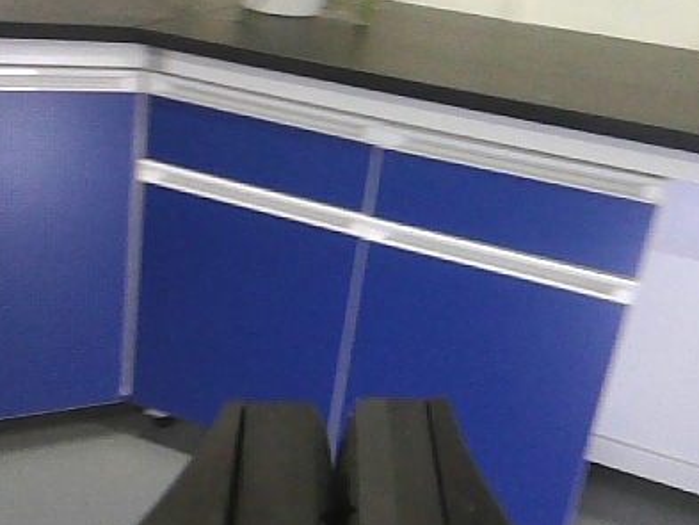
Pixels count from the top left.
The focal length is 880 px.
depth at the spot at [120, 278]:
151 centimeters
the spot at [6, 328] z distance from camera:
145 centimeters
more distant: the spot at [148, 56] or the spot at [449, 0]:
the spot at [449, 0]
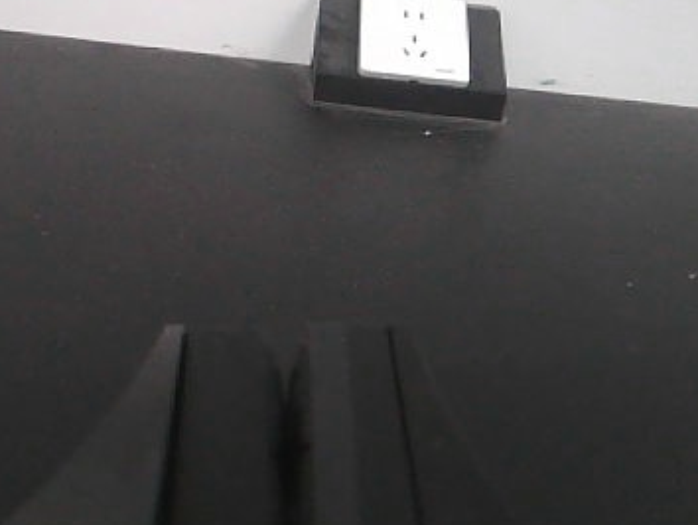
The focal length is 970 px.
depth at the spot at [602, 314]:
51 centimeters
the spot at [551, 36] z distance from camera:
81 centimeters
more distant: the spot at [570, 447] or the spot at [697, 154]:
the spot at [697, 154]
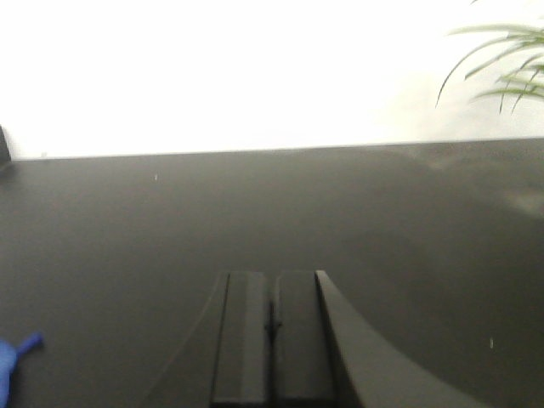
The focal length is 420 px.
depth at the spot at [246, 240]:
52 centimeters
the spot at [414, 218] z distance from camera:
56 centimeters
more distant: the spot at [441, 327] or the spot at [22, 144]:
the spot at [22, 144]
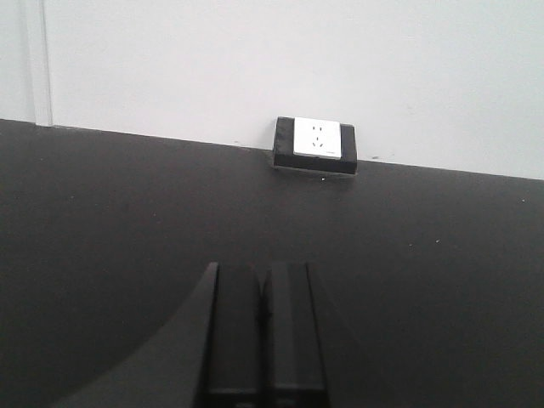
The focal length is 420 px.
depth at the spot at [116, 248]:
44 centimeters
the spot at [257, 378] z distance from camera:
8 centimeters
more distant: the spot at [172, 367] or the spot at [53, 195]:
the spot at [53, 195]
